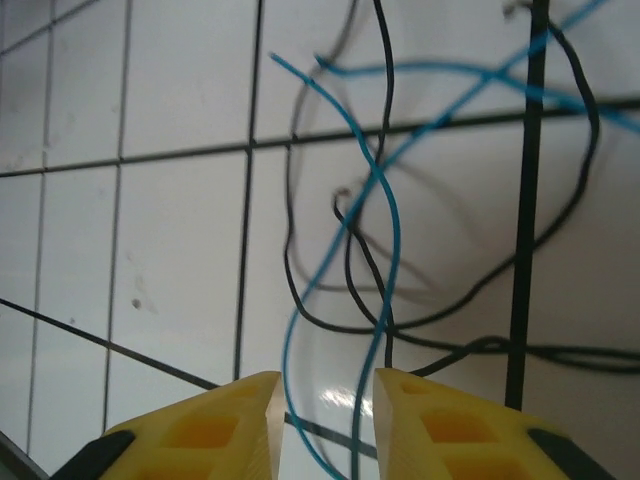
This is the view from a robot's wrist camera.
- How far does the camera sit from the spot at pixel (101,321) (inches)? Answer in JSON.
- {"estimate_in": 8.7}
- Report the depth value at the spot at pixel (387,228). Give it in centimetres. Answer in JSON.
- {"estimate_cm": 12.2}
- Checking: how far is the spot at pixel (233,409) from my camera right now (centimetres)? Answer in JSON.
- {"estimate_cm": 7.1}
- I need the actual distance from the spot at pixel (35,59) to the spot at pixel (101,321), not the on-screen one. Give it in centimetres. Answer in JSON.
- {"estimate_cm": 20.6}
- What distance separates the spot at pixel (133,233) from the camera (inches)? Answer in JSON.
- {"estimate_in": 8.0}
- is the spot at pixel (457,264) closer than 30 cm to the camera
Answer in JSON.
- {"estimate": true}
